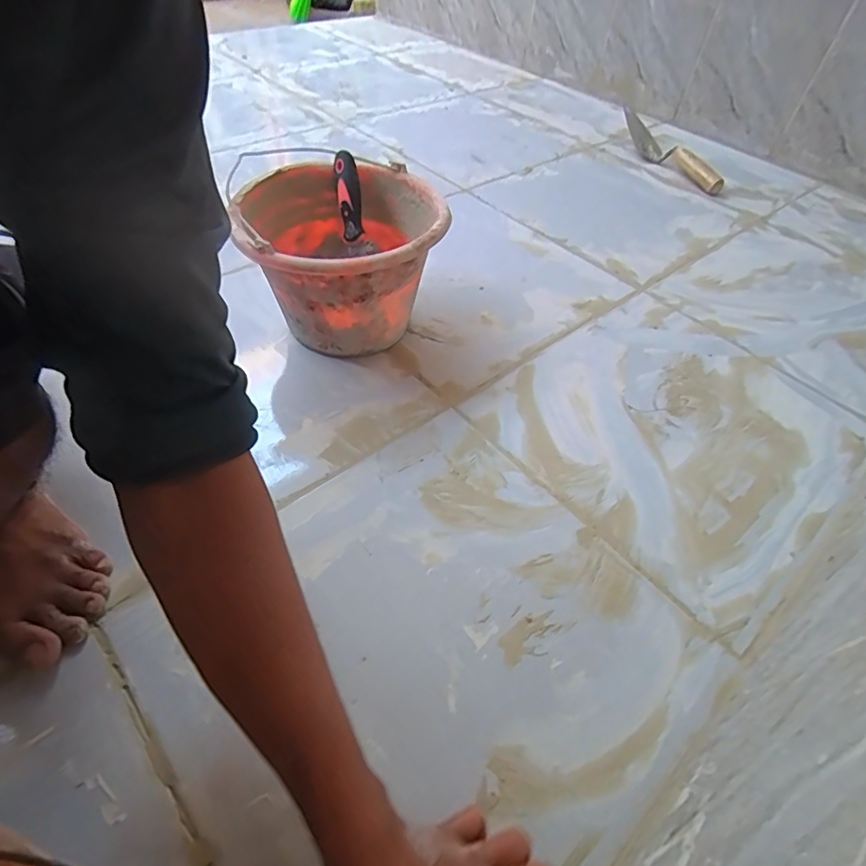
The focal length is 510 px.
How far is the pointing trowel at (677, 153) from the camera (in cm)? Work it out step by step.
Endpoints: (626, 122), (722, 188)
Physical span ~ 24.9 cm
Span in the image = sqrt((722 - 626)**2 + (188 - 122)**2) = 116 px
Distance from the camera = focal length * physical span / span in the image = 510 * 24.9 / 116 = 109.5 cm
